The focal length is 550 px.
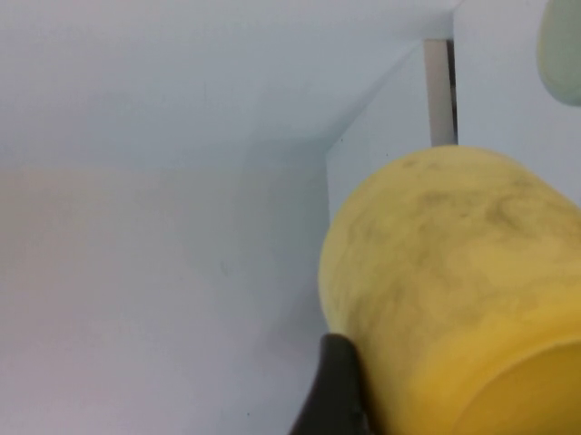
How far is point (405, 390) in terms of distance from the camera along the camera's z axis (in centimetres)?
8.7

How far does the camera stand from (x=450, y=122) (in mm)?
767

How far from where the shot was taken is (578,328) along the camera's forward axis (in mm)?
81

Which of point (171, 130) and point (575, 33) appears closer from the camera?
point (575, 33)

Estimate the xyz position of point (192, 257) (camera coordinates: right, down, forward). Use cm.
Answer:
(-22.8, 6.7, 129.4)

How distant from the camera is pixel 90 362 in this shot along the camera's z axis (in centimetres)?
121.0

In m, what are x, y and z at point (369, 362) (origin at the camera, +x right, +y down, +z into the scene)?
(0.015, 0.024, 0.100)

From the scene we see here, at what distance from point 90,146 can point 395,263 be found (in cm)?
113.3

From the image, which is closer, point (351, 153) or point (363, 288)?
point (363, 288)

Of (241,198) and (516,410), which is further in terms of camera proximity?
(241,198)

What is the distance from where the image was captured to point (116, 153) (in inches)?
46.94

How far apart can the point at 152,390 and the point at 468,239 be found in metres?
1.24

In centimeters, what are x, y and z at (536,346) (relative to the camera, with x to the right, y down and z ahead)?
(3.6, 1.7, 8.1)

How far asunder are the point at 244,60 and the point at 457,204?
73.4cm

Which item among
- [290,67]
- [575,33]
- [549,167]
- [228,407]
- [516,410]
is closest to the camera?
[516,410]

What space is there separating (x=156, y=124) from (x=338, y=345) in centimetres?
98.9

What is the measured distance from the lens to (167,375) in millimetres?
1241

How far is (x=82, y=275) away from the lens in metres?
1.23

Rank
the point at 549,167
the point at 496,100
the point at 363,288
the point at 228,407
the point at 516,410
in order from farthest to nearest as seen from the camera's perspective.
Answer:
the point at 228,407, the point at 496,100, the point at 549,167, the point at 363,288, the point at 516,410

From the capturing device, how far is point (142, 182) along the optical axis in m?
1.27

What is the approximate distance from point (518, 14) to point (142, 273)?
0.96m

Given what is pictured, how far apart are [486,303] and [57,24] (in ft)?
2.32

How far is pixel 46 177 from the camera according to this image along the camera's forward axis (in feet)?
4.01
